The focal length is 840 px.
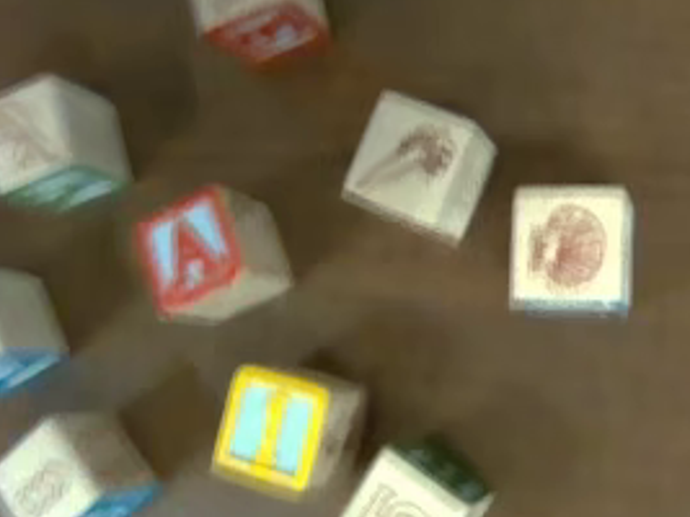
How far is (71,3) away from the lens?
1.090ft

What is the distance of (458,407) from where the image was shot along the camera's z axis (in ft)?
0.830

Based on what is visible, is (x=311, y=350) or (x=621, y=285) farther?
(x=311, y=350)

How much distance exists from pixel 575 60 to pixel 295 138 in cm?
9.5

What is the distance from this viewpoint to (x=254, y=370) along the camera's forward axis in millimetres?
246

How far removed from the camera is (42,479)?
271 mm

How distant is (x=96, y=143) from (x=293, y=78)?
6.8 cm

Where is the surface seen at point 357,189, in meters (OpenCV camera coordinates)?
(0.005, -0.019, 0.243)

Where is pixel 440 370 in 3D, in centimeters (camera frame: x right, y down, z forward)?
(3.0, 3.5, 25.7)

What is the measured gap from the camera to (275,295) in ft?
0.928

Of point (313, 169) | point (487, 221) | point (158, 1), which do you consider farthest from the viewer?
point (158, 1)

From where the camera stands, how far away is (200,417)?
0.944 feet

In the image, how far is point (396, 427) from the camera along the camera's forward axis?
0.260m

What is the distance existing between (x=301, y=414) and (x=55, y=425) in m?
0.082

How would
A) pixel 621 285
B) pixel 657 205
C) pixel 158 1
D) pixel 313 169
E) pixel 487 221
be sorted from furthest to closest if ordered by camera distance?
pixel 158 1 → pixel 313 169 → pixel 487 221 → pixel 657 205 → pixel 621 285

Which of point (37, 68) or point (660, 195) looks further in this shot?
point (37, 68)

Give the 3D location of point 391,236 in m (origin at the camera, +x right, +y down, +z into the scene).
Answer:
(0.016, -0.007, 0.270)

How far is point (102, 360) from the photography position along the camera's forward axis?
0.306 m

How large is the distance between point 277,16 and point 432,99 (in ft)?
0.174

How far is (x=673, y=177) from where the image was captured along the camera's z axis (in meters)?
0.237

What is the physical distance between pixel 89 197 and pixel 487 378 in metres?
0.155

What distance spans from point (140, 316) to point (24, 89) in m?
0.080

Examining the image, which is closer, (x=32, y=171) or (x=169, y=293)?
(x=169, y=293)
